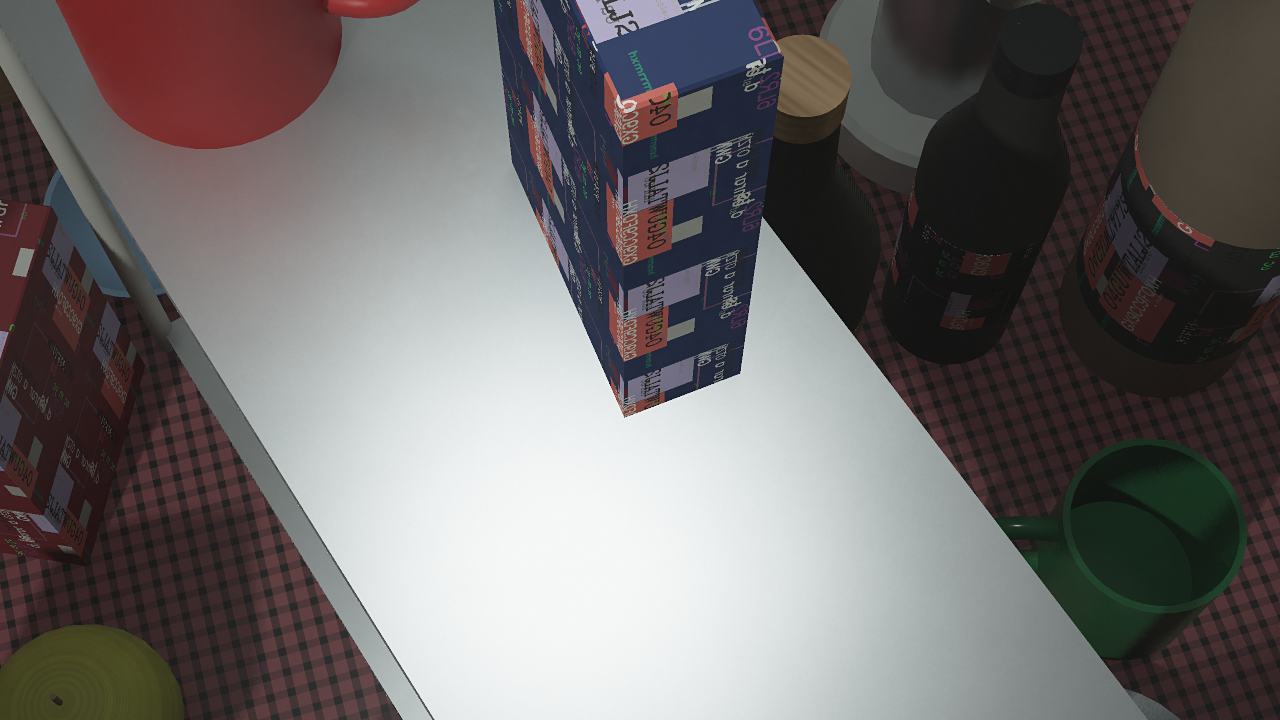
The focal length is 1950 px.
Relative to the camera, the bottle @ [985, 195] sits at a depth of 763 mm.
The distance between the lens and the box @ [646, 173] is 423 mm.
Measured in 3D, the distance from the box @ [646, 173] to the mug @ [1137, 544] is 507 mm.
